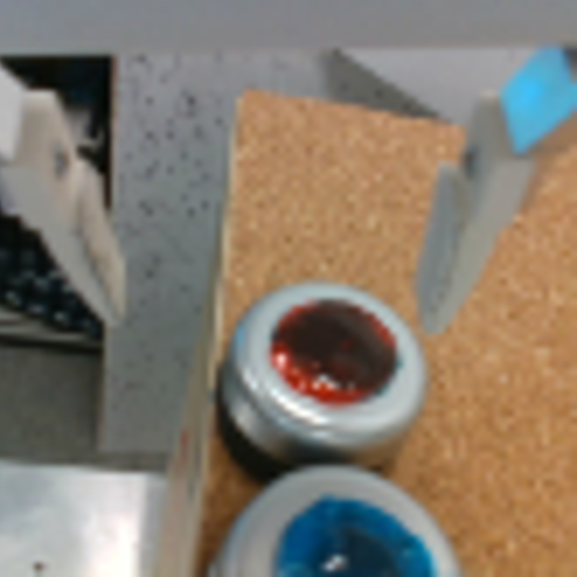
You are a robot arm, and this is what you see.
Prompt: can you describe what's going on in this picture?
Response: a gripper with two pale fingers is held open over a speckled brown, cork-like board. two round silver objects sit near the board's left edge, one with a dark red centre and one with a blue centre. to the left there's a grey speckled surface and some darker stuff in the background.

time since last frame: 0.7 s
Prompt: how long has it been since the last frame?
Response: it's been 0.7 s since the last frame.

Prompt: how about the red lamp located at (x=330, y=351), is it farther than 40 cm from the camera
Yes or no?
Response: No

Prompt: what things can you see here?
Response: two gripper fingers, two round silver objects with coloured centres, a brown cork-like board, a grey speckled surface

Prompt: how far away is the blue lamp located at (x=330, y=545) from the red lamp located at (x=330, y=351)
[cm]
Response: 6.7 cm

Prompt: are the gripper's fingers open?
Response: yes, they're spread apart

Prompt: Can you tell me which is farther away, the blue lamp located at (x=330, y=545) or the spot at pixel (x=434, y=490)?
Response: The spot at pixel (x=434, y=490)

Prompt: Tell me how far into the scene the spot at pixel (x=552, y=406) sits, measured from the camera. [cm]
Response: 29.1 cm

